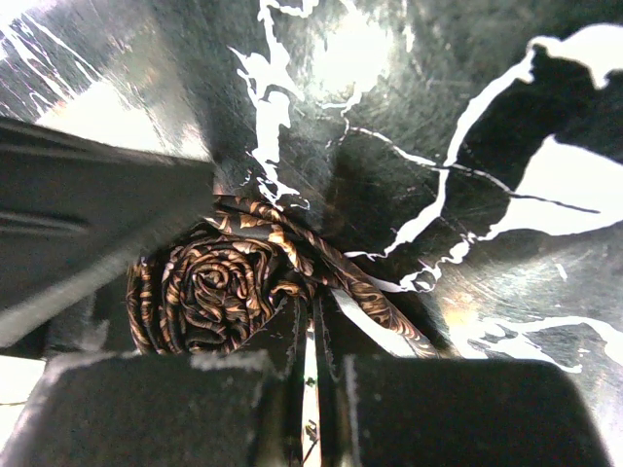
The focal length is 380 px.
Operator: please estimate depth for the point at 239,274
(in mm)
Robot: ~130 mm
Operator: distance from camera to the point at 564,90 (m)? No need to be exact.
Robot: ~0.04 m
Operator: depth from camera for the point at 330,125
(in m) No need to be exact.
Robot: ~0.06 m
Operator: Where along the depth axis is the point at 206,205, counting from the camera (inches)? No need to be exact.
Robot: ~4 in
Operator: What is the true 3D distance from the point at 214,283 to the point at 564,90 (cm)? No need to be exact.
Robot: ~12 cm
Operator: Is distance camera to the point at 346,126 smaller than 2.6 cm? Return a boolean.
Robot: false
